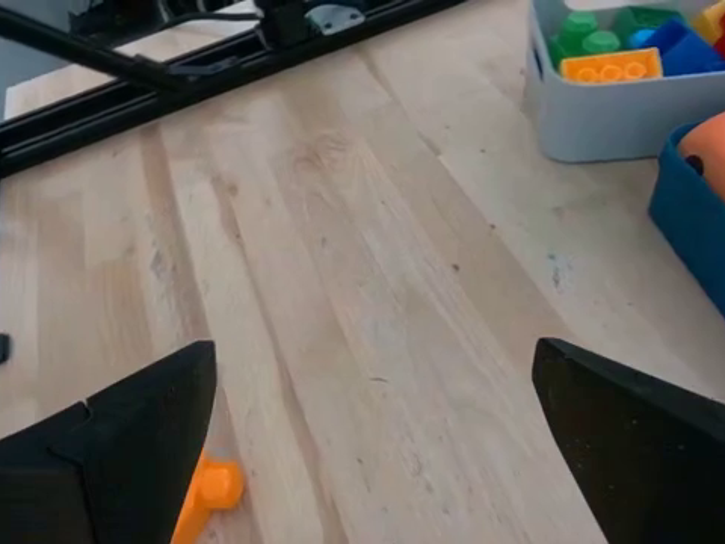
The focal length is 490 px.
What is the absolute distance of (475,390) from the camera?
321mm

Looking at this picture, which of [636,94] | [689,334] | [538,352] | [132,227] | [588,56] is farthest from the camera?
[132,227]

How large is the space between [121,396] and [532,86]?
44.9 centimetres

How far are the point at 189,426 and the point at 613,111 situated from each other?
1.266 feet

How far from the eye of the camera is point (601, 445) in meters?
0.09

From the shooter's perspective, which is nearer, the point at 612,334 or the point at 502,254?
the point at 612,334

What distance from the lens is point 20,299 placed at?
0.41 m

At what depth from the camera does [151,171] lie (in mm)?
480

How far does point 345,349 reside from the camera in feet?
1.14

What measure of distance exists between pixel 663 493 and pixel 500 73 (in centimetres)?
49.3

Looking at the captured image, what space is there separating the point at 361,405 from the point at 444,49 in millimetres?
401

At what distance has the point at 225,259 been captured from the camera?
0.41 meters

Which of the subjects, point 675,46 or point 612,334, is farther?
point 675,46

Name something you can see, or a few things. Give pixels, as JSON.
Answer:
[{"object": "orange brick", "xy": [201, 491]}]

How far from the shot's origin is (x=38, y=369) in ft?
1.20

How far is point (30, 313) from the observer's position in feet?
1.30

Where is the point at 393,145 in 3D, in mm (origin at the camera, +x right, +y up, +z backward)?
(28, 117, -457)

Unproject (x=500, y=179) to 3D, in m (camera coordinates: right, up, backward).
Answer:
(0.115, 0.078, -0.420)
